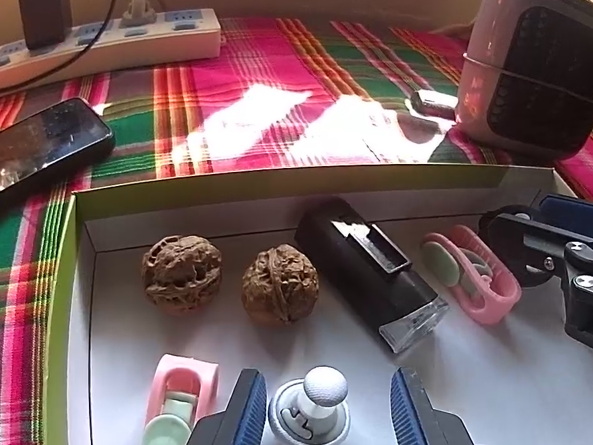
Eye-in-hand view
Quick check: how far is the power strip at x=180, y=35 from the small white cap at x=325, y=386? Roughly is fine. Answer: about 29 cm
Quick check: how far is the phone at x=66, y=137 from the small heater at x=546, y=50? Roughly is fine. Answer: about 29 cm
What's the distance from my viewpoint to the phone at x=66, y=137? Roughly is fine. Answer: about 19 cm
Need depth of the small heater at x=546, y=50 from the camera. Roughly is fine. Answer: about 20 cm
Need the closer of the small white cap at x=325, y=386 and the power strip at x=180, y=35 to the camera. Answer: the small white cap
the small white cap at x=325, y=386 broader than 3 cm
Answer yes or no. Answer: no
